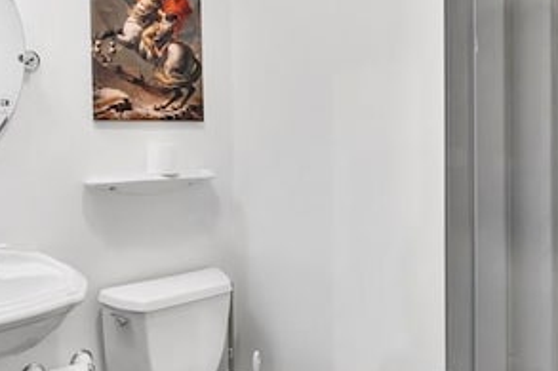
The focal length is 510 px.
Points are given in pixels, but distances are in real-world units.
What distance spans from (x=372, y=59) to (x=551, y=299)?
117 cm

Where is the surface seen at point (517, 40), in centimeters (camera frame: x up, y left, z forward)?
(17, -28, 61)

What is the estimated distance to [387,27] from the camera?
160 centimetres

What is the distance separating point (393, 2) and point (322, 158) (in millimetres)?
575

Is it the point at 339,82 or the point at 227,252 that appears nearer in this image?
the point at 339,82

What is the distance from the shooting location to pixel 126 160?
6.19 feet

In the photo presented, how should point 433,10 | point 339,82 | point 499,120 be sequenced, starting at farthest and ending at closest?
point 339,82 → point 433,10 → point 499,120

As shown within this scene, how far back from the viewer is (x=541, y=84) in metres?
0.59

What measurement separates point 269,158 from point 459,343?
1423 millimetres

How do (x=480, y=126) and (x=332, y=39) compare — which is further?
(x=332, y=39)

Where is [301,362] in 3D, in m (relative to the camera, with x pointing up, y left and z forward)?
(-0.65, -0.08, 1.98)

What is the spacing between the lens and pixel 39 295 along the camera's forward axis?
134 centimetres

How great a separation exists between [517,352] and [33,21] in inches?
65.0

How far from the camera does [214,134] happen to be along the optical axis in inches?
83.9

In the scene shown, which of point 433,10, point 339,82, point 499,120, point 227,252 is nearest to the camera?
point 499,120

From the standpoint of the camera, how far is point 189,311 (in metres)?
1.86

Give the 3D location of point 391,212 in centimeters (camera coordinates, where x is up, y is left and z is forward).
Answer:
(-8, -35, 164)

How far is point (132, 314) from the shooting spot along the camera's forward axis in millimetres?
1742

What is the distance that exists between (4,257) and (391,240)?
1210mm

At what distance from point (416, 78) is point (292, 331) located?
1055 millimetres

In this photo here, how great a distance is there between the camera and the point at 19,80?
5.30 feet

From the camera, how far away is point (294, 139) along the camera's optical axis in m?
1.92

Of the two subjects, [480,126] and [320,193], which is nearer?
[480,126]
